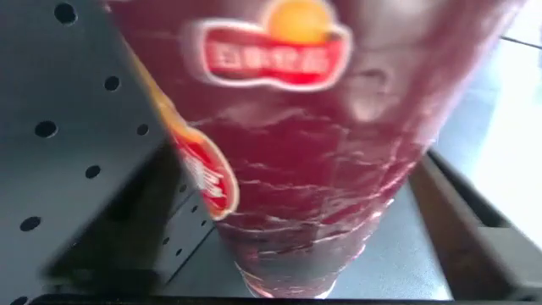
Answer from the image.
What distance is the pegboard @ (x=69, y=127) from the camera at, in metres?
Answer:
0.086 m
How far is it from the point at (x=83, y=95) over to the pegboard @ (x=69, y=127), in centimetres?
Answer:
1.1 cm
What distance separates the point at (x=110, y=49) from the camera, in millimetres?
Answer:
87 mm
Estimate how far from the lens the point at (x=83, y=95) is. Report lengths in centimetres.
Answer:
8.6 cm
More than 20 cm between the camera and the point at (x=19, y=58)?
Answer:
No
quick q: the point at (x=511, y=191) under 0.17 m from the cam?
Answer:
No
